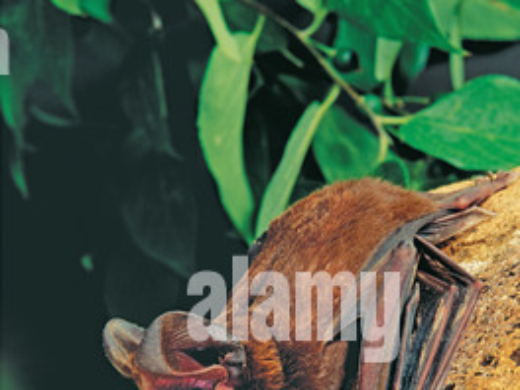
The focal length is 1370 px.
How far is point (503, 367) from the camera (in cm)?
27.2
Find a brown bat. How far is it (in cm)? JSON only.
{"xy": [314, 363], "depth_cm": 29.5}
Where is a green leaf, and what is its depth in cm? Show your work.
Location: (229, 127)
Opposite edges: (235, 34), (245, 239)
Span in the image = √((245 − 235)² + (239 − 34)²) = 205 px
True span ≈ 5.6 cm
Depth = focal length × true span / span in the image = 1370 × 5.6 / 205 = 37.4 cm
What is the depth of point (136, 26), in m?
0.41
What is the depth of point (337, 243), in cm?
29.9
